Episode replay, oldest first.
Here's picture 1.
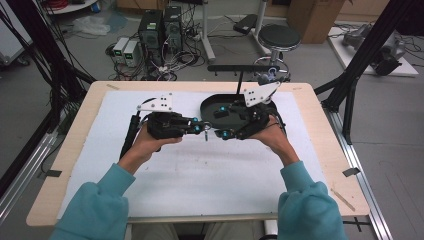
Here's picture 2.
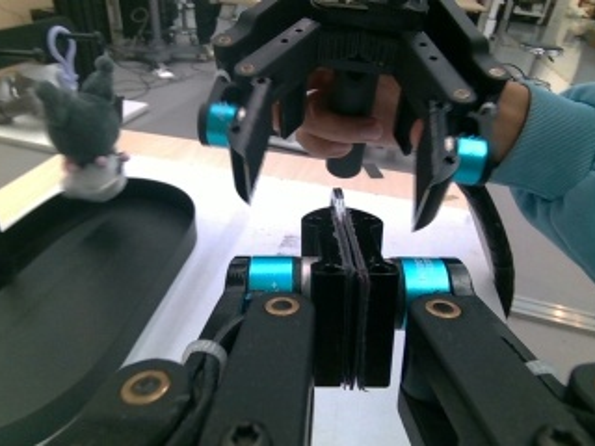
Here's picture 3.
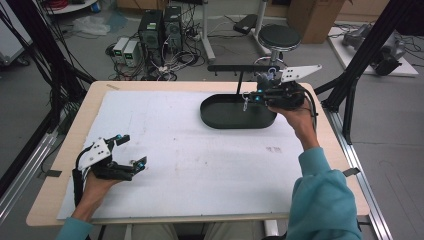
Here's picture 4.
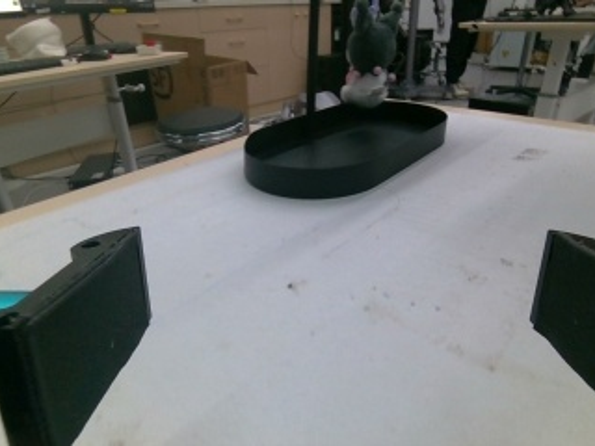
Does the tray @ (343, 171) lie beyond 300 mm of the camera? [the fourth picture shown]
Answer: Yes
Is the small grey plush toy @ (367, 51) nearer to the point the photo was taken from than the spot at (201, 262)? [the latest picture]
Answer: No
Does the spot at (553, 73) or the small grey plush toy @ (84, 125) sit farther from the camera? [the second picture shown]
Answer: spot at (553, 73)
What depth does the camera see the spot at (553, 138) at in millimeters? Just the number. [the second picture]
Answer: 238
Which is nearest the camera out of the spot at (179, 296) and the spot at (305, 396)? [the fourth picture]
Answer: spot at (305, 396)
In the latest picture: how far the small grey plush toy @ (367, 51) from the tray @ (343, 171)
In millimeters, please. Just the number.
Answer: 229
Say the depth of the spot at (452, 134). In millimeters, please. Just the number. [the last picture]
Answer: 525
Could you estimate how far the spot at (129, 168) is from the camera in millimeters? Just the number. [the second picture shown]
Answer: 536
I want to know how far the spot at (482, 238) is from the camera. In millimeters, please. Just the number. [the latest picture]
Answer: 297
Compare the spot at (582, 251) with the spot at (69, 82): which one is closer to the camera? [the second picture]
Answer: spot at (582, 251)
